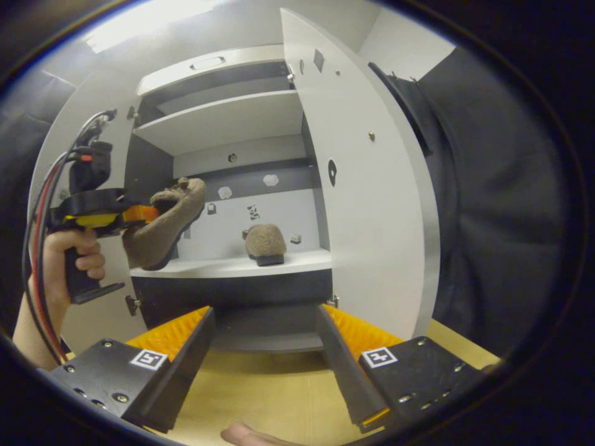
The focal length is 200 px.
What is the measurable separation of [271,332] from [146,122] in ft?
2.542

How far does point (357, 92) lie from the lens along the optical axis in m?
0.129

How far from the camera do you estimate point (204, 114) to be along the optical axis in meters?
0.427

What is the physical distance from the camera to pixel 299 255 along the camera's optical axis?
0.479 metres

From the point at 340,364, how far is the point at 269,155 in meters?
0.677

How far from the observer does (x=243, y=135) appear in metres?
0.605

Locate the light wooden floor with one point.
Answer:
[264, 396]

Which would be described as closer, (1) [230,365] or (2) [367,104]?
(2) [367,104]

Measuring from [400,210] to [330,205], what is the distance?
0.643ft

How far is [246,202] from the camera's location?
63.4cm

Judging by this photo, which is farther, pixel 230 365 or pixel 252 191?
pixel 252 191

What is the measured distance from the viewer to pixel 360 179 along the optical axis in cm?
18.3

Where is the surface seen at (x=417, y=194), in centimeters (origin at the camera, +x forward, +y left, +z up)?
(10.0, -7.1, 1.9)

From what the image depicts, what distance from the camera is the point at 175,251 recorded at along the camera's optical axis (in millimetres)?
599

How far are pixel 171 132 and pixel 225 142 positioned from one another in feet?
0.687

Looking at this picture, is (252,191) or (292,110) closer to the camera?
(292,110)

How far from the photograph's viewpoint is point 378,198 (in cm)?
15.3

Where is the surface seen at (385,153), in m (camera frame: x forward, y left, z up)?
(0.125, -0.065, 0.056)
